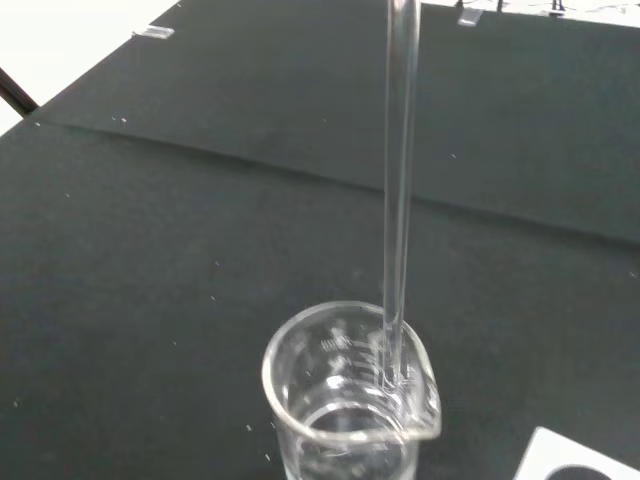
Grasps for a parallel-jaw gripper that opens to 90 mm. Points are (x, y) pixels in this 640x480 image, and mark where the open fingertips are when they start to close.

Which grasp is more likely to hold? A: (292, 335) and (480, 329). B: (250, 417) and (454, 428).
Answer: B

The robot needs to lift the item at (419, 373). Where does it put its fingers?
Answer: [[247, 402], [453, 396]]

